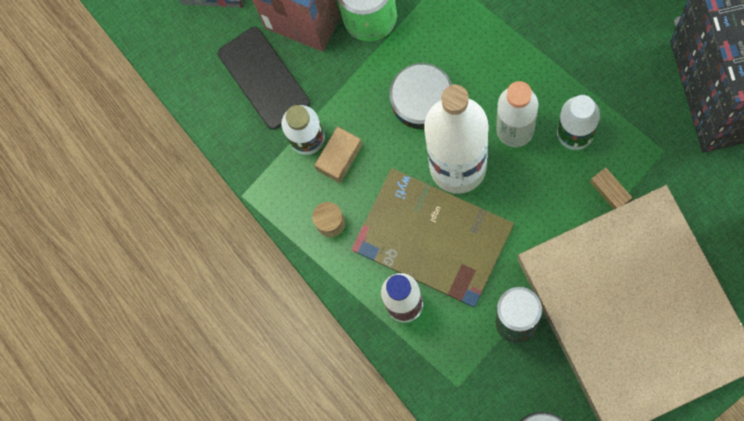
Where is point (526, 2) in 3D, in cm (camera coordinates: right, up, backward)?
(21.2, 28.5, -176.3)

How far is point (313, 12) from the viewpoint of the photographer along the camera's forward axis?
1.642 metres

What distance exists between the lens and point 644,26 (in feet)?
5.717

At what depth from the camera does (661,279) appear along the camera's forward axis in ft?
5.343

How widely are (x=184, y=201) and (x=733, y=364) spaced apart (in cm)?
119.2

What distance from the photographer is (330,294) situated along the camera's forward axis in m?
1.696

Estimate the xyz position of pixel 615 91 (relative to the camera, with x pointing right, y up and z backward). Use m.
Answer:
(0.326, 0.159, -1.726)

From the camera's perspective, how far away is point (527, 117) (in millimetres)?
1607

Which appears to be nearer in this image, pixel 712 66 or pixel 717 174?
pixel 712 66

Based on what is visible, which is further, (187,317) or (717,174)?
(187,317)

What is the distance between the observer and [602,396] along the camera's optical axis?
1.603 metres

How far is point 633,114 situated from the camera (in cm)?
171.7

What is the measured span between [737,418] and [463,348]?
2.750ft

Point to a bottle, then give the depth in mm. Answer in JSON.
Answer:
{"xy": [303, 129], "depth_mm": 1659}

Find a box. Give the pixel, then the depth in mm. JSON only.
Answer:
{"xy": [339, 154], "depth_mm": 1704}

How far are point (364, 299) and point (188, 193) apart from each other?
2.793ft

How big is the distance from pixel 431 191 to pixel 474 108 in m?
0.219

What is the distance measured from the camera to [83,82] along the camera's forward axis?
2522mm

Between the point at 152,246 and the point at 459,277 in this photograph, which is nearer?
the point at 459,277
